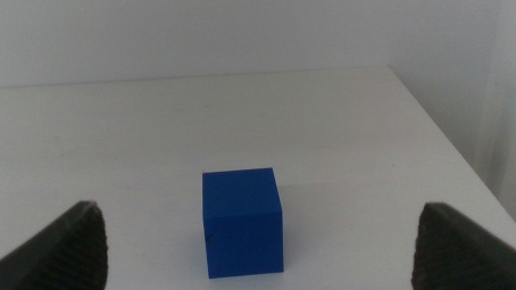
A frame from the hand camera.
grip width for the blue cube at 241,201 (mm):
47
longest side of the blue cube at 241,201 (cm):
6.7
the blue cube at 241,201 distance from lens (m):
0.326
